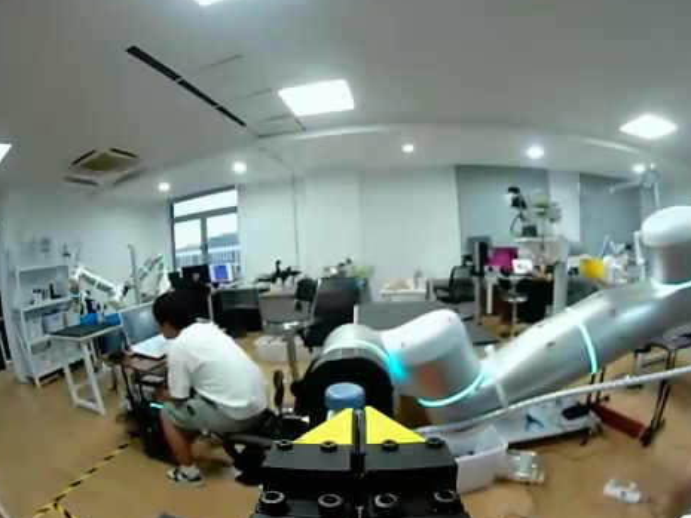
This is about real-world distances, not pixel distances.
The spot at 495,147 and the spot at 479,509 are 4.1 m apart.
The camera sees the spot at 495,147 at a depth of 3.8 m.
As for the spot at 413,294 and the spot at 315,92, the farther away is the spot at 413,294.
From where the picture was taken, the spot at 526,183 is about 4.6 m away.
The z-distance from the camera to the spot at 479,509 is 1.0 m.
In camera coordinates, the spot at 286,137 has a depth of 3.4 m.
In this image, the depth of the spot at 517,395 is roughly 0.3 m.
Measured point to point, the spot at 526,183 and the spot at 517,395 are 5.4 m apart.
